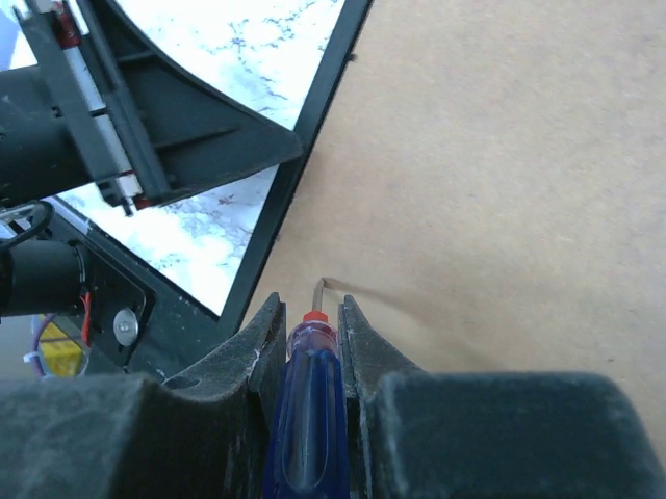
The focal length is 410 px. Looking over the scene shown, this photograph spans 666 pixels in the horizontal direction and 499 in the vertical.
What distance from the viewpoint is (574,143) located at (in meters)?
0.179

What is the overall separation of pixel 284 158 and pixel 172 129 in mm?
58

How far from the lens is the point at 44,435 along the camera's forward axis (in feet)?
0.103

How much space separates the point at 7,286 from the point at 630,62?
40.5 centimetres

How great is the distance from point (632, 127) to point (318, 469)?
182 mm

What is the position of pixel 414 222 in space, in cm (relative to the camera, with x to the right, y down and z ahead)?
(4.1, -1.5, 21.3)

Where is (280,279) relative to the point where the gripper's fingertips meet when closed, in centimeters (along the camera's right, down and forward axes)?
(-2.9, -0.3, 10.2)

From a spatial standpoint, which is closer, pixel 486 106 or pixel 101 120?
pixel 101 120

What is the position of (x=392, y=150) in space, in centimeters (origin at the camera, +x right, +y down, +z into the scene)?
(3.0, -5.5, 22.0)

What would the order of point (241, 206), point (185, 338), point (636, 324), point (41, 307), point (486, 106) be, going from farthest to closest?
point (41, 307) → point (185, 338) → point (241, 206) → point (486, 106) → point (636, 324)

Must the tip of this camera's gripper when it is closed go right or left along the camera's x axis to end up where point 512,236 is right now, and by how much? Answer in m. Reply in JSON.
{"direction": "right", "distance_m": 0.088}

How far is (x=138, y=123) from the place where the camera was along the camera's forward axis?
0.170 meters

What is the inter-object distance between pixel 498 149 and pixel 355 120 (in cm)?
8.1

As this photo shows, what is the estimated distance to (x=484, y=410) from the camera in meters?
0.033

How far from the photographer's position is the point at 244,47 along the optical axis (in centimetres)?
28.6

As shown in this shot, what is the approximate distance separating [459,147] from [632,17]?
85 millimetres

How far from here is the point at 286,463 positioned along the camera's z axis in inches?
3.48

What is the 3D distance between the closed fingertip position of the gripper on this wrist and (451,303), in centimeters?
8.3

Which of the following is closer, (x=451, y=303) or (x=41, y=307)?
(x=451, y=303)

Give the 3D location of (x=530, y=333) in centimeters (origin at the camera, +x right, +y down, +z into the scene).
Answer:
(8.9, 3.7, 18.5)

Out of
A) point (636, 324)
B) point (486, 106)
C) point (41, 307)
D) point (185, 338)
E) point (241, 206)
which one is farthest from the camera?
point (41, 307)

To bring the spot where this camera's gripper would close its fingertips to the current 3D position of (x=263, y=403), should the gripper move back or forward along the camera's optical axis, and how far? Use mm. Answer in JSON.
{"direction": "back", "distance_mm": 56}

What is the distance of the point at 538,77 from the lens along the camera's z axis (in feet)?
0.612

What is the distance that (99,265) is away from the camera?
0.344 metres

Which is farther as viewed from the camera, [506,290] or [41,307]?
[41,307]

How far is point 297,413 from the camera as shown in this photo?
0.098 metres
